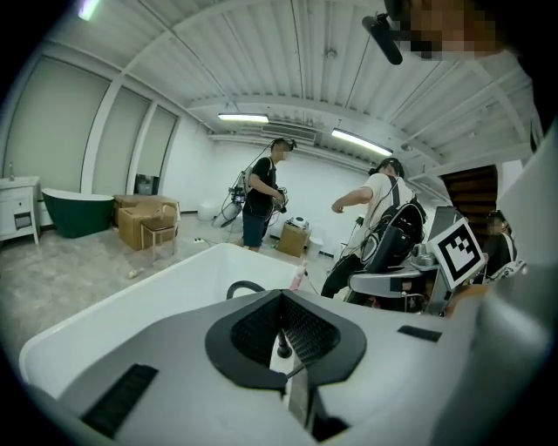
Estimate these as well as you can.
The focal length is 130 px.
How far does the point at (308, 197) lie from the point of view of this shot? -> That's 367.3 cm.
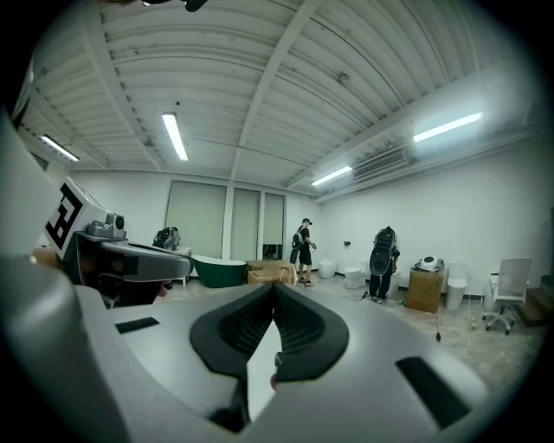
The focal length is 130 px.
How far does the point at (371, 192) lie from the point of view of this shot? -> That's 313.6 cm.
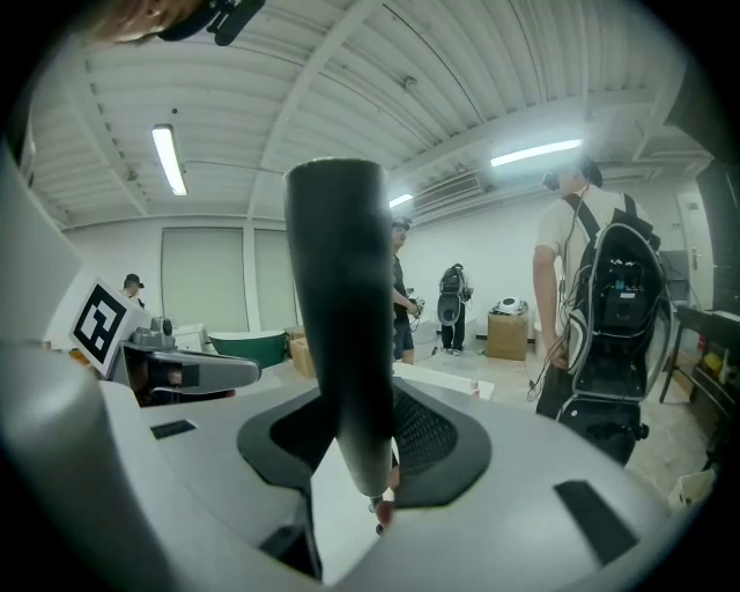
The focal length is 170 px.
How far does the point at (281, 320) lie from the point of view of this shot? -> That's 375.7 cm.
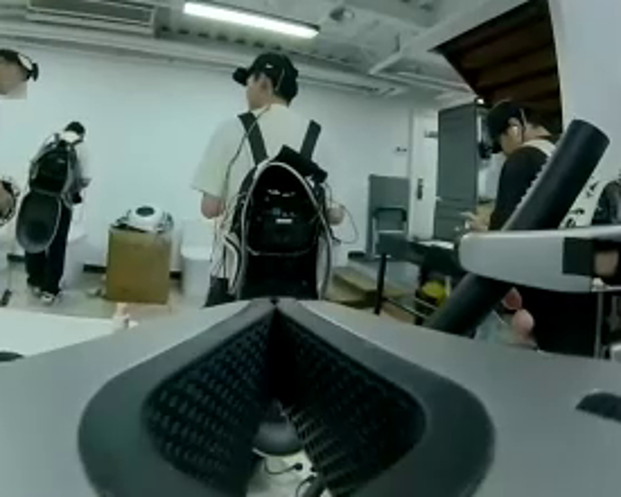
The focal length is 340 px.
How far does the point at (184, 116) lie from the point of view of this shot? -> That's 366.5 cm.
